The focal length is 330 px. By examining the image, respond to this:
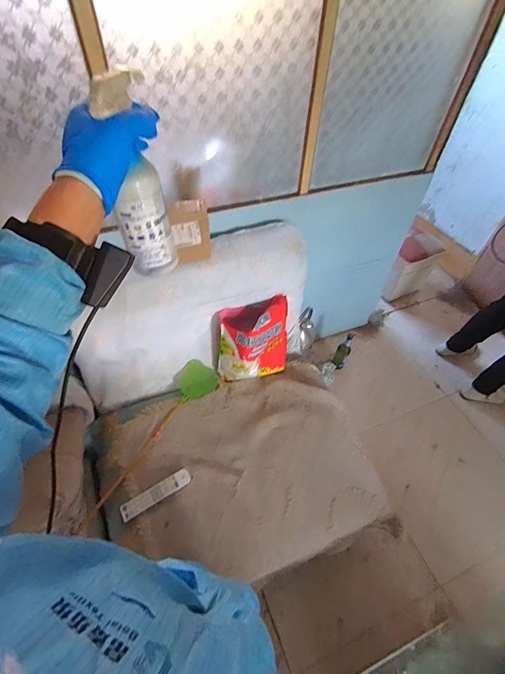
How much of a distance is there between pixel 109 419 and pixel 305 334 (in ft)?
2.93

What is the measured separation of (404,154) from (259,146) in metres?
0.63

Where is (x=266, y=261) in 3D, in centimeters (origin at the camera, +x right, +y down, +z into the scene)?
(4.6, -24.8, 108.5)

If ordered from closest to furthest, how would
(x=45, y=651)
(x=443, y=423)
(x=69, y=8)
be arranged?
(x=45, y=651) → (x=69, y=8) → (x=443, y=423)

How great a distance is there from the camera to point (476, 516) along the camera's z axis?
1.40m

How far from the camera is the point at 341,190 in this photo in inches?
51.32

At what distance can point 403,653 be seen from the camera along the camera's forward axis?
30.53 inches

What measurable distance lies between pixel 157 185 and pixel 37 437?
30.5 cm

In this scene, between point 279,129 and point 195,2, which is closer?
point 195,2

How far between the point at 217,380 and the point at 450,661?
968mm

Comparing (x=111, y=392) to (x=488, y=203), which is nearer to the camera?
(x=111, y=392)

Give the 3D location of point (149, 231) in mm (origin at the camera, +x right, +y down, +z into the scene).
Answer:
(-132, -136, 423)

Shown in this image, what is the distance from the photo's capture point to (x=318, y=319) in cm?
189.3

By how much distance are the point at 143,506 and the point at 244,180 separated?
1074 millimetres

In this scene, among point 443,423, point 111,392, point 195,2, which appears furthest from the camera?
point 443,423

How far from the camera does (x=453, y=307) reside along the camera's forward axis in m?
2.19

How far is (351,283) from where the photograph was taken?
1760 mm

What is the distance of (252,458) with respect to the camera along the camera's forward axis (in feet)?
3.52

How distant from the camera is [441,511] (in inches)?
56.94

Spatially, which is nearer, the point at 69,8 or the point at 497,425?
the point at 69,8

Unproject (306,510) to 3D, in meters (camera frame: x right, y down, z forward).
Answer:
(0.167, 0.533, 1.013)

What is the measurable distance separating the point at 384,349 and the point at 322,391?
96.2 centimetres

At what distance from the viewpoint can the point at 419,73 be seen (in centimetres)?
107.5
